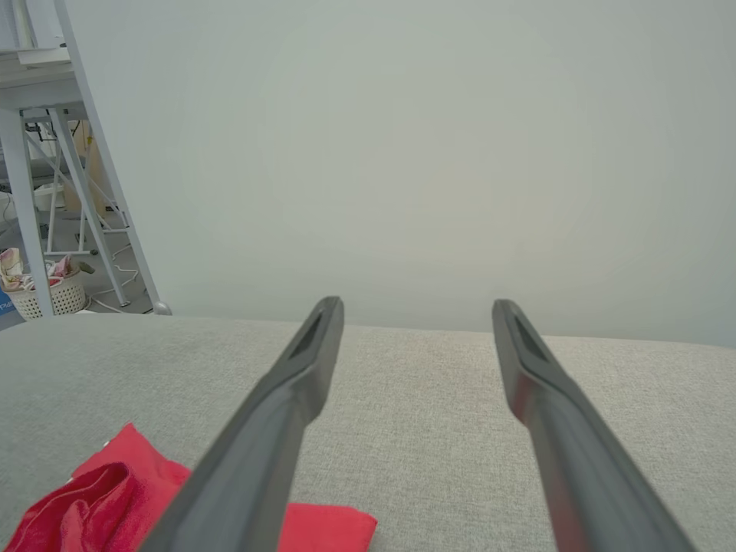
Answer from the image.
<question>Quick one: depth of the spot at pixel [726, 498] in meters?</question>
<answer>0.225</answer>
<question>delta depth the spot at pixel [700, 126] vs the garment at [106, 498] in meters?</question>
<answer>0.207</answer>
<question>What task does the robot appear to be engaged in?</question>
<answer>Handling a piece of fabric</answer>
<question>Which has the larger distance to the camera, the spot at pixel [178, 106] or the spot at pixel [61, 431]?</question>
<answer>spot at pixel [178, 106]</answer>
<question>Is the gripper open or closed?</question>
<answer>The gripper is open.</answer>
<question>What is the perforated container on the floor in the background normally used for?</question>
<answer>It is normally used for holding laundry or other household items.</answer>
